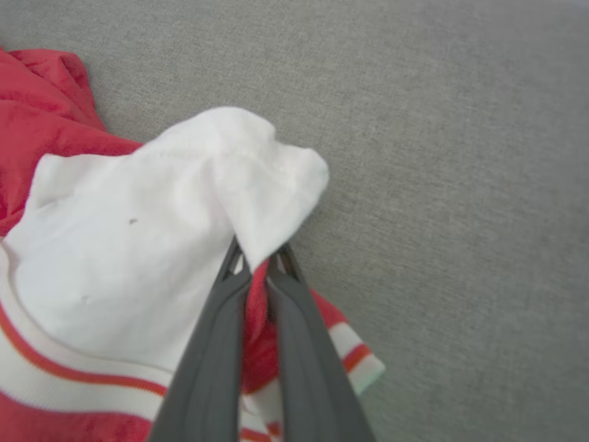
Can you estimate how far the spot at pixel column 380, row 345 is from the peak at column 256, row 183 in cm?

That's roughly 9.9 cm.

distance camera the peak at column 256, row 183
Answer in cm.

I'd say 8.3 cm.

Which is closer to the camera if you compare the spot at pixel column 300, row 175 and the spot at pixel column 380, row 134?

The spot at pixel column 300, row 175 is nearer.

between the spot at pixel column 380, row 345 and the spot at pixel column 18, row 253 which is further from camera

I think the spot at pixel column 380, row 345.

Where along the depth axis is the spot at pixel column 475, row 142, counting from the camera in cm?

Approximately 17.5 cm.

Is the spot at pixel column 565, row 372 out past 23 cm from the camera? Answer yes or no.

no

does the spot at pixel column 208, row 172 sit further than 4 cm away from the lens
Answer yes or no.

yes

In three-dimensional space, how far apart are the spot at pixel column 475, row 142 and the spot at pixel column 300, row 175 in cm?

Around 13.3 cm.

